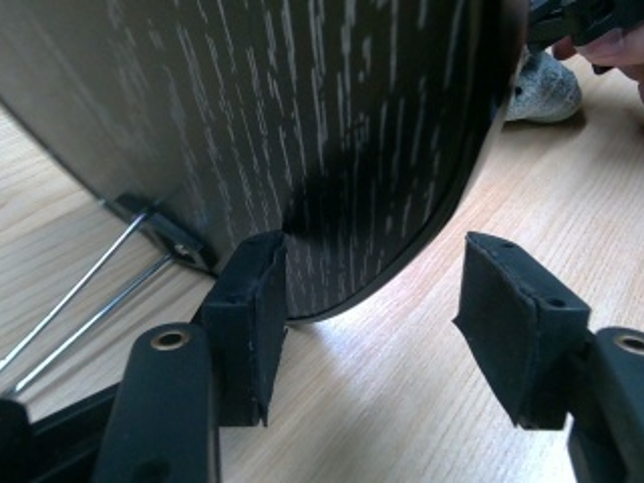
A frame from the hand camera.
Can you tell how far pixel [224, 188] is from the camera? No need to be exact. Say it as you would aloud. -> eleven centimetres
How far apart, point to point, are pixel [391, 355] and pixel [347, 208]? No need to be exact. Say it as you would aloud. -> eight centimetres
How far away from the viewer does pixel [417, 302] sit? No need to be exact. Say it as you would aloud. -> sixteen centimetres
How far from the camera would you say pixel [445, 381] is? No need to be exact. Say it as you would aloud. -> fourteen centimetres
